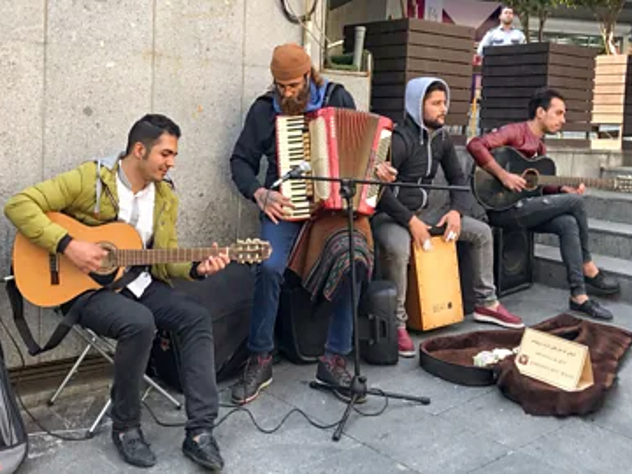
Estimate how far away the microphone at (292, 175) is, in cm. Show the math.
Opposite edges: (270, 186), (310, 166)
Real size across the view: about 21.7 cm
Size in pixels = sqrt((310 - 270)^2 + (186 - 166)^2) = 45 px
Focal length: about 780 px
Distance = focal length * real size / size in pixels = 780 * 21.7 / 45 = 376.1 cm
